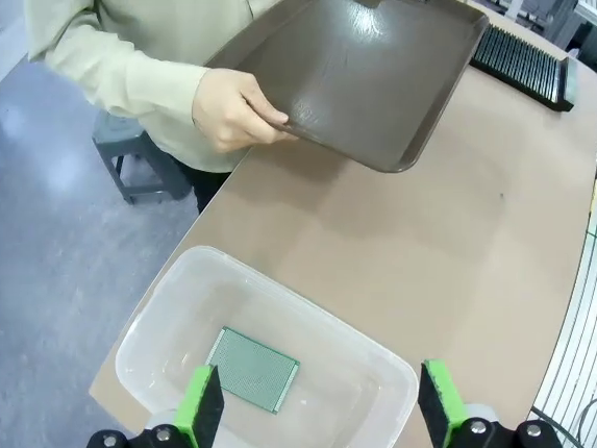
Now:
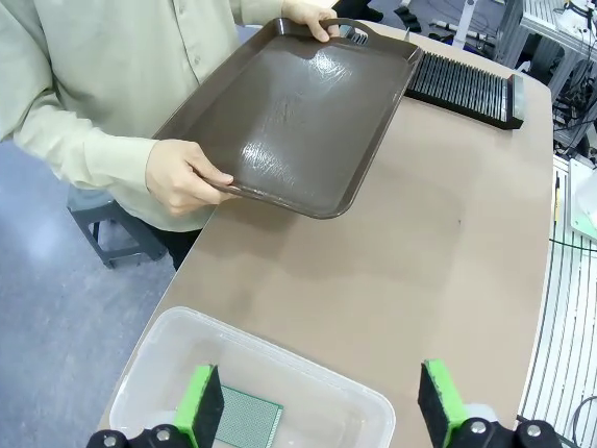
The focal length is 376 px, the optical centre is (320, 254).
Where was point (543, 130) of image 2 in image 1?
[591, 118]
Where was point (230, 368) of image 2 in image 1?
[251, 316]
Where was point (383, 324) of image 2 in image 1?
[414, 290]
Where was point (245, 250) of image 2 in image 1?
[278, 195]
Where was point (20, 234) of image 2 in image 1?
[40, 165]
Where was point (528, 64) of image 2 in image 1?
[577, 51]
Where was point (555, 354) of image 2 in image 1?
[574, 347]
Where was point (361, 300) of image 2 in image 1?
[393, 262]
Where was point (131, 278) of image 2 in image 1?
[151, 216]
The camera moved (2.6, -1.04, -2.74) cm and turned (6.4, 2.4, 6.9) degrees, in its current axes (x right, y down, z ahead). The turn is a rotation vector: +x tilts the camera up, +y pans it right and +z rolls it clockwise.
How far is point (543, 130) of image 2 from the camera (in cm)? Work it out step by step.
Match in image 1: (591, 118)
Lens distortion: too large to triangulate
Depth by eye ~ 75.6 cm
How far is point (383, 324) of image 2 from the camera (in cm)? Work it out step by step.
Match in image 1: (414, 290)
Lens distortion: small
Without the rotation = (414, 290) rotated by (-6.4, -2.4, -6.9) degrees = (405, 322)
Disparity in x = 405 - 383 = 22 px
Pixels from centre = 405 - 320 = 85 px
Depth = (focal length * move right - pixels from centre * move ahead) / disparity = (376 * 2.6 - 85 * (-2.74)) / 22 = (977.6 - (-232.9)) / 22 = 1210.5 / 22 = 55.0 cm
